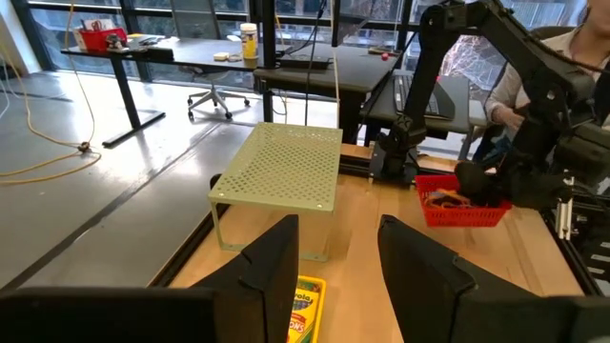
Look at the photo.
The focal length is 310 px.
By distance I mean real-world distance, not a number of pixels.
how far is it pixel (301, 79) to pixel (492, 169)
69 cm.
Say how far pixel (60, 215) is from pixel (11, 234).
23 cm.
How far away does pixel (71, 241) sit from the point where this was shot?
166 cm.
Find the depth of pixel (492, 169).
56 cm.
